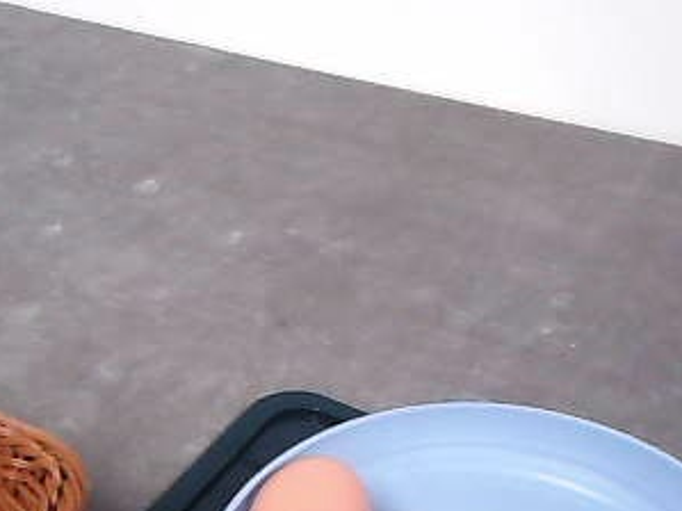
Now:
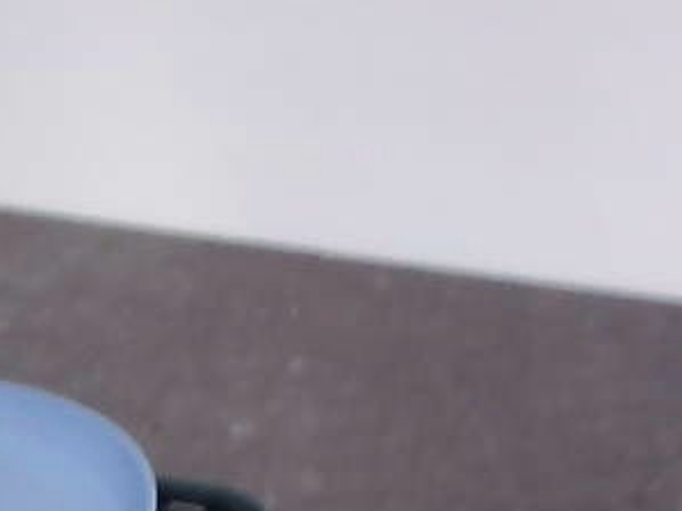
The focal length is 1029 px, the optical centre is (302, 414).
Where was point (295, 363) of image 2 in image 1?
out of view
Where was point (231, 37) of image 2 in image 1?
out of view
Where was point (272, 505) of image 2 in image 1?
out of view
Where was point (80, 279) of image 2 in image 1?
[642, 234]
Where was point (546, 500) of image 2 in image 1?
out of view
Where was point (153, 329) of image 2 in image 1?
out of view
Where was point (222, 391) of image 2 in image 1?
out of view
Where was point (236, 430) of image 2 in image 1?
out of view
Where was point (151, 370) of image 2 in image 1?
out of view
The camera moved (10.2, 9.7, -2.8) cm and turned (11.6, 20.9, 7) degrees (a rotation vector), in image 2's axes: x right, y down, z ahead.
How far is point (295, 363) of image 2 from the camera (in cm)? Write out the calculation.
In image 1: out of view, so can't triangulate
Depth ≈ 56.9 cm
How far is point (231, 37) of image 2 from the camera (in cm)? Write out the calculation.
In image 1: out of view, so can't triangulate
Depth ≈ 68.6 cm
